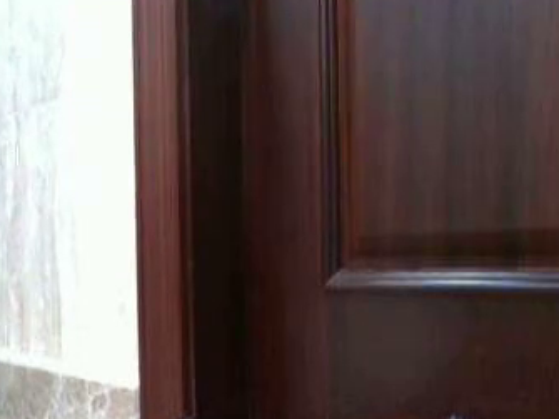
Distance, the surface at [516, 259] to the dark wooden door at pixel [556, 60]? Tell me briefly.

Approximately 13.8 cm.

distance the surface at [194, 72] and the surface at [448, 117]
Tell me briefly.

Looks like 28.3 cm.

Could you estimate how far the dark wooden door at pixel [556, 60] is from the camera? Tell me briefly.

Its depth is about 48.2 cm.

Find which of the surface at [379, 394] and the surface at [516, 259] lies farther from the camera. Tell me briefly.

It would be the surface at [379, 394].

